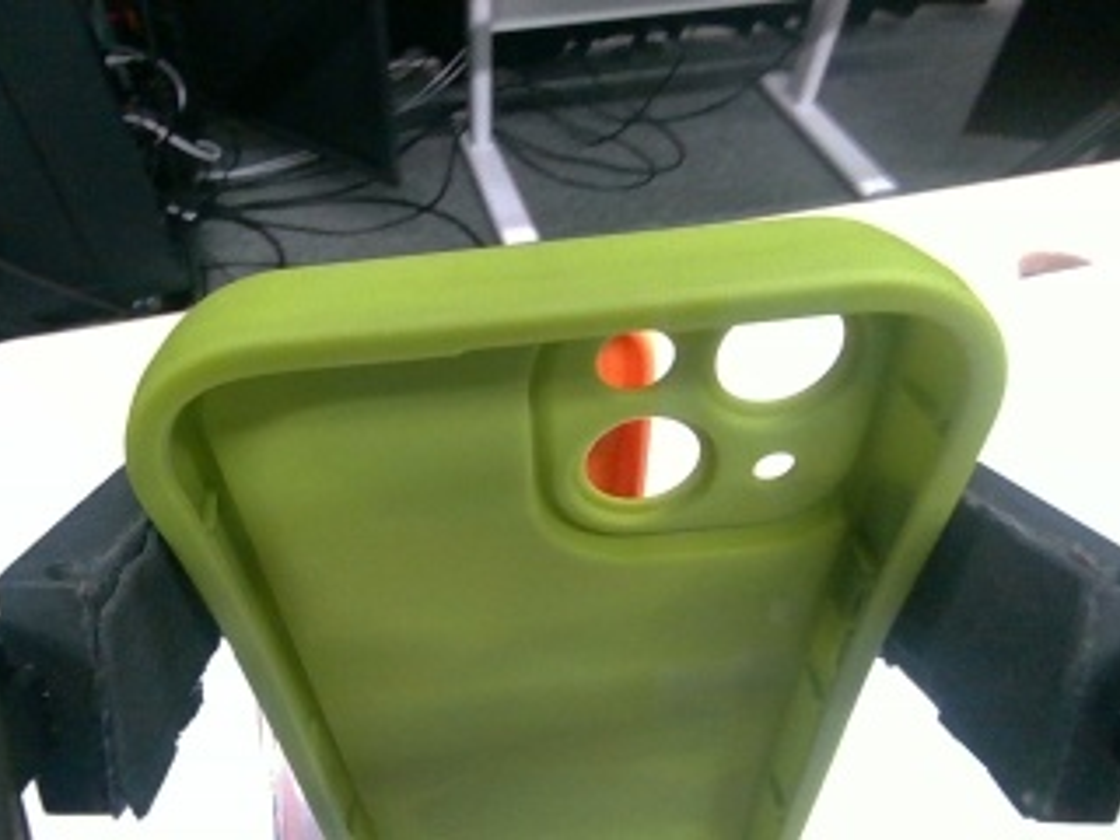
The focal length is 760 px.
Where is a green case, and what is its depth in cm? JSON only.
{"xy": [551, 659], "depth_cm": 9.6}
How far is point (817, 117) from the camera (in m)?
1.648
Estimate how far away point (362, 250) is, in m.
1.444
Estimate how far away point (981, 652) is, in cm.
7.6
